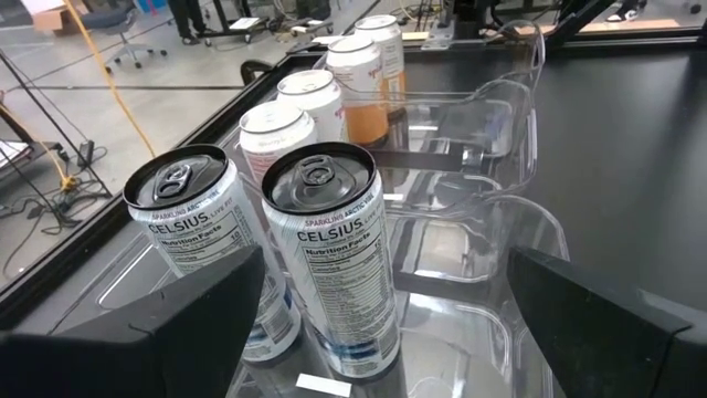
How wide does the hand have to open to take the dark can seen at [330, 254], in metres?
The dark can seen at [330, 254]: about 0.052 metres.
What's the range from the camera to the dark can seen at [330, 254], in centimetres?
I'd estimate 16.0 centimetres.
